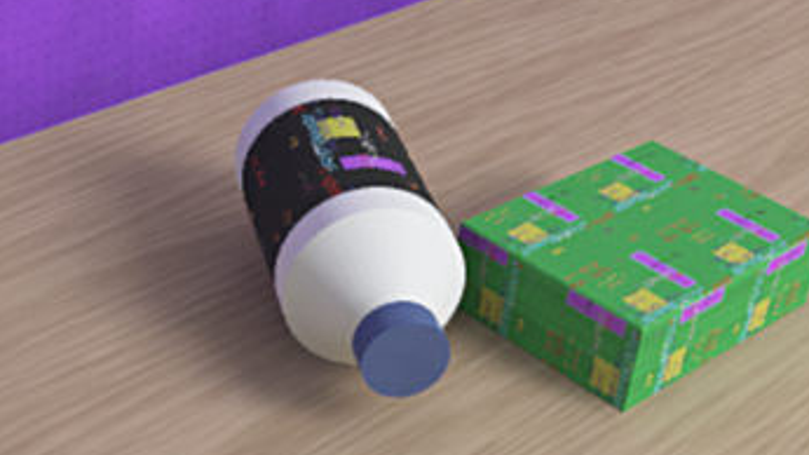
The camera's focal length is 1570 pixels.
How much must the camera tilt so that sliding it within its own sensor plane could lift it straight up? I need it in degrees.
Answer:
roughly 31 degrees
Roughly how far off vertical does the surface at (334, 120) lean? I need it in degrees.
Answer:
roughly 85 degrees
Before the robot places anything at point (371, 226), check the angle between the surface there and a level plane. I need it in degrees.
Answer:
roughly 36 degrees
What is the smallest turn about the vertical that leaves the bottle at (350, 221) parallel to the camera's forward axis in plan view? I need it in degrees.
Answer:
roughly 19 degrees
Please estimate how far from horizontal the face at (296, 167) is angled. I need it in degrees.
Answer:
roughly 40 degrees
